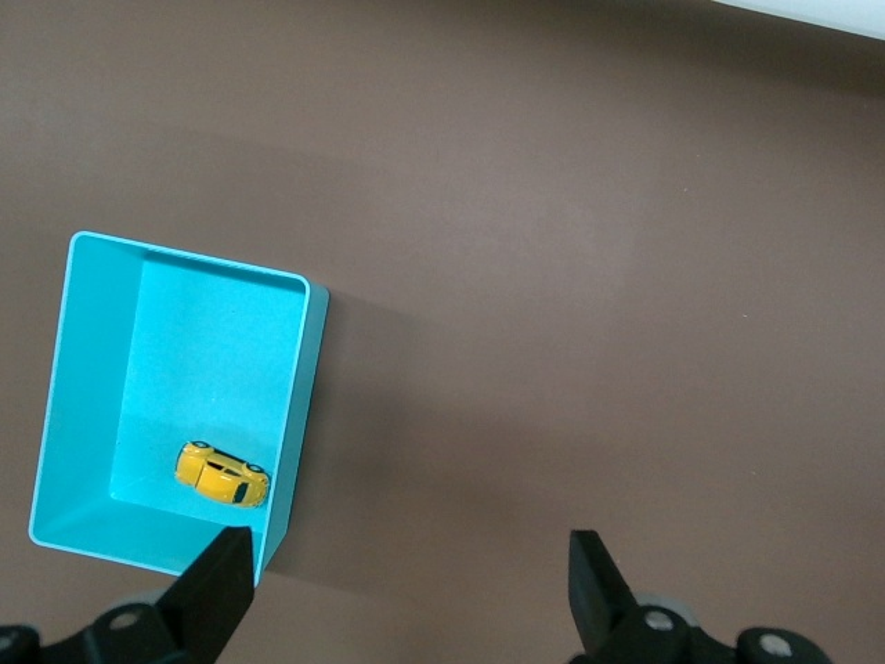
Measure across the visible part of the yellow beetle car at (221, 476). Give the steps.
True size: about 5.0 cm
Edge pixels: (212, 498), (231, 455)
Size in pixels = sqrt((231 - 212)^2 + (498 - 455)^2) = 47 px
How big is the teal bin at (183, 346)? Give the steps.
True size: about 33.6 cm
Edge pixels: (146, 567), (202, 257)
Size in pixels = sqrt((202 - 146)^2 + (567 - 257)^2) = 315 px
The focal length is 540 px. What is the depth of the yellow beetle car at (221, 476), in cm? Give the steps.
Distance from the camera = focal length * true size / size in pixels = 540 * 5.0 / 47 = 57.4 cm
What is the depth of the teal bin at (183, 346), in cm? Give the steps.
Distance from the camera = focal length * true size / size in pixels = 540 * 33.6 / 315 = 57.6 cm
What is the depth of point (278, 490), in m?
0.552
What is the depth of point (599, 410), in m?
0.601
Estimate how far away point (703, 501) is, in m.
0.602
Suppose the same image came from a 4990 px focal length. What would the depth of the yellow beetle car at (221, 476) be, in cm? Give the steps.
Distance from the camera = focal length * true size / size in pixels = 4990 * 5.0 / 47 = 530.9 cm
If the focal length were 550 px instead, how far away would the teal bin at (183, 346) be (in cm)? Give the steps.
Distance from the camera = focal length * true size / size in pixels = 550 * 33.6 / 315 = 58.7 cm
